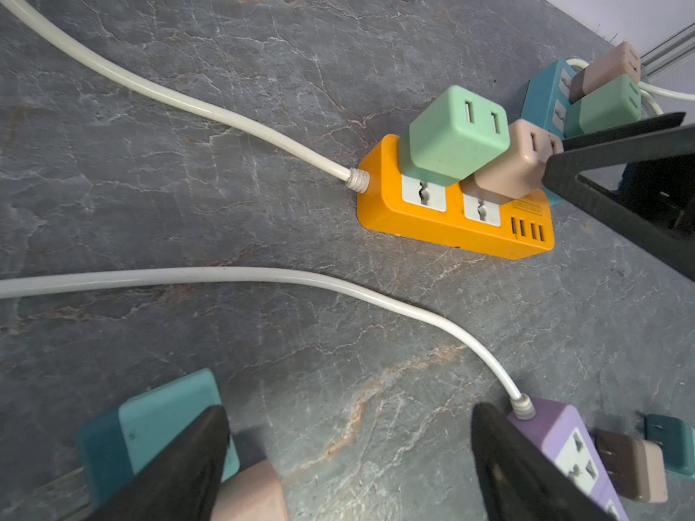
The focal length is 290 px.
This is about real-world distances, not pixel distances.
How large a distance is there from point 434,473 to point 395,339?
7.8 cm

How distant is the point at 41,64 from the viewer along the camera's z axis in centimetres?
13.7

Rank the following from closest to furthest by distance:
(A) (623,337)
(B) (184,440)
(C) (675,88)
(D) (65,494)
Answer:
(B) (184,440) < (D) (65,494) < (A) (623,337) < (C) (675,88)

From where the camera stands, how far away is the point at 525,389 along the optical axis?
0.752 feet

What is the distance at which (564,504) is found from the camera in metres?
0.06

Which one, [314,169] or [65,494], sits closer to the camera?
[65,494]

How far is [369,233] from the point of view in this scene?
19.7 cm

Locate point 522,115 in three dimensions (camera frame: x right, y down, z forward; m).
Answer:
(0.181, -0.140, 0.302)

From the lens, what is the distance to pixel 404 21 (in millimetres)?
257

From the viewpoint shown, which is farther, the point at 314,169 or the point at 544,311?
the point at 544,311

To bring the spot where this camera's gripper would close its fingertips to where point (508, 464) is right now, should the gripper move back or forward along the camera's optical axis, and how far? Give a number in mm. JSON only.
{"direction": "back", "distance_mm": 20}

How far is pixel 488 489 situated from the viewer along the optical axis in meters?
0.09

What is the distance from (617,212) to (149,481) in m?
0.20

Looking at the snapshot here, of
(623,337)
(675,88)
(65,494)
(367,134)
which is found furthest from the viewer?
(675,88)

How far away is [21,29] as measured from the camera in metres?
0.14

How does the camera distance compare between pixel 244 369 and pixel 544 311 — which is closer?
pixel 244 369

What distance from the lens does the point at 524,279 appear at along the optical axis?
254 mm

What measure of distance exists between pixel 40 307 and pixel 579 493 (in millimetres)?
187

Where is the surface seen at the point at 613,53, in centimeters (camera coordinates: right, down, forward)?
(24.5, -17.9, 27.0)

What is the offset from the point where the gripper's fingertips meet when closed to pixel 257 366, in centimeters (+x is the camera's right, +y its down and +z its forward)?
(-4.5, 0.1, 5.7)

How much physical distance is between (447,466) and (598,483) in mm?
107

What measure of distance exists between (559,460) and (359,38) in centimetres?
31.0

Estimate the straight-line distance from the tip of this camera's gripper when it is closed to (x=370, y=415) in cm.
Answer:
8.6

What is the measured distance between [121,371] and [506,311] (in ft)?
0.82

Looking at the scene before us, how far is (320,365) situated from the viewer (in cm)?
16.5

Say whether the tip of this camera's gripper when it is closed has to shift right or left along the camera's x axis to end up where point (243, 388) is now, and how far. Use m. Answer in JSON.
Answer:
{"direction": "left", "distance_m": 0.050}

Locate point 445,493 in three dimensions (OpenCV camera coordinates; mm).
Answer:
(60, 133, 183)
